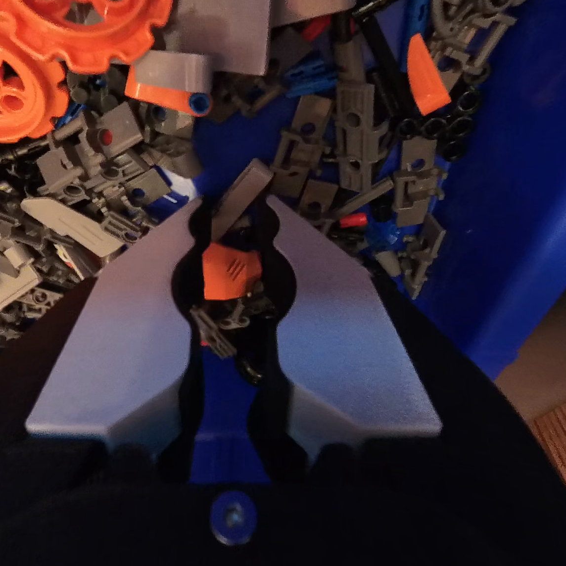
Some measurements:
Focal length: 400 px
Q1. So how far away from us is the thin grey strip seen at (x=240, y=194) in this picture?
(A) 5.3 in
(B) 2.9 in
(C) 1.6 in
A1. (A) 5.3 in

Q2. Find the distance between pixel (x=80, y=156) and the camera.
(A) 2.4 in
(B) 4.3 in
(C) 1.3 in
A2. (B) 4.3 in

Q3. Could you estimate how far pixel (x=248, y=303) is from the camera?
(A) 2.5 in
(B) 10.8 in
(C) 6.6 in
(D) 4.0 in
A3. (C) 6.6 in

